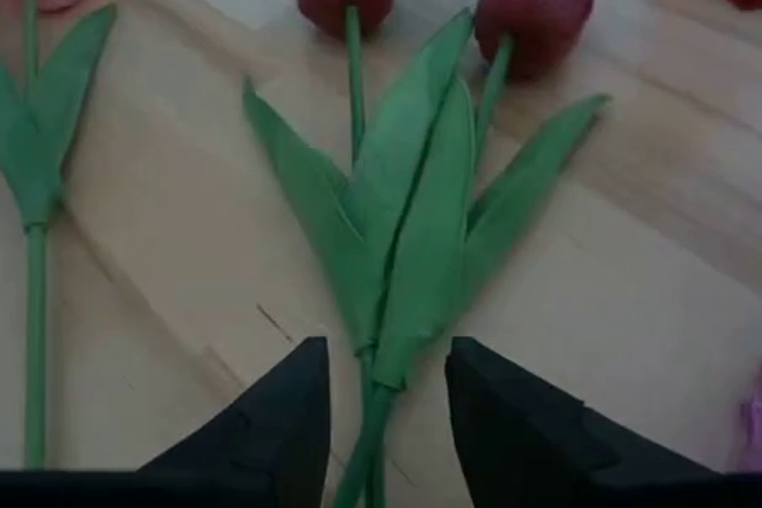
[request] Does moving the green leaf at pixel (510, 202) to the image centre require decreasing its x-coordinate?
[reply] Yes
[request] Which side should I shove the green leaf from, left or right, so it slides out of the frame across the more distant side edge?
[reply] Right
